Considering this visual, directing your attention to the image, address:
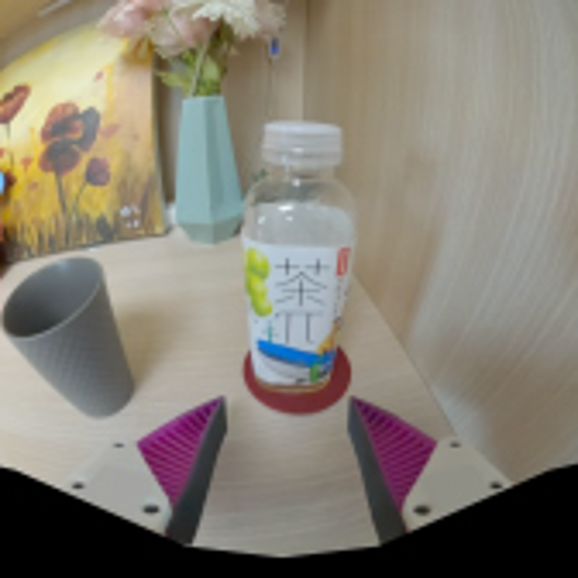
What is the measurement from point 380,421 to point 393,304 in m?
0.173

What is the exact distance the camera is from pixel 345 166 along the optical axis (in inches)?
13.41

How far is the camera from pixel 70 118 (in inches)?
11.93

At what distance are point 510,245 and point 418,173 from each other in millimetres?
103

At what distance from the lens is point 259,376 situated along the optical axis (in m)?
0.216

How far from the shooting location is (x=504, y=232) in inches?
5.39

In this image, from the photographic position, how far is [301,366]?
0.197 meters

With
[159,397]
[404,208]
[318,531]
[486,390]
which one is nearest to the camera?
[318,531]

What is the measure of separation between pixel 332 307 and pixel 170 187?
0.395 m

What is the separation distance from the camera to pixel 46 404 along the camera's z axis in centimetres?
18.6

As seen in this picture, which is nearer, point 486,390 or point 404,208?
point 486,390

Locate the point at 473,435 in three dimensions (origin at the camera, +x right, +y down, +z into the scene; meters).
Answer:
(0.134, 0.107, 0.168)

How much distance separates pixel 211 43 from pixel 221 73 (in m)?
0.047

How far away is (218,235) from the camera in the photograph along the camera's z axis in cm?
40.1

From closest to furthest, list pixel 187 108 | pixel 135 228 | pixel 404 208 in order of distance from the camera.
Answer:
pixel 404 208, pixel 187 108, pixel 135 228

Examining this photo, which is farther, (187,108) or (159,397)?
(187,108)

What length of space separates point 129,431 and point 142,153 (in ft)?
1.185

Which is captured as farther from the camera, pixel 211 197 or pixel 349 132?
pixel 211 197

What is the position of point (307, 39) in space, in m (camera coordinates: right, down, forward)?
(0.034, -0.408, 0.363)

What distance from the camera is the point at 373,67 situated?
8.90 inches

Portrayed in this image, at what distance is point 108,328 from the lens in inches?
6.58

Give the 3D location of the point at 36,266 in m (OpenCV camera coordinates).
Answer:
(-0.416, -0.035, 0.361)

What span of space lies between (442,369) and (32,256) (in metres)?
0.593
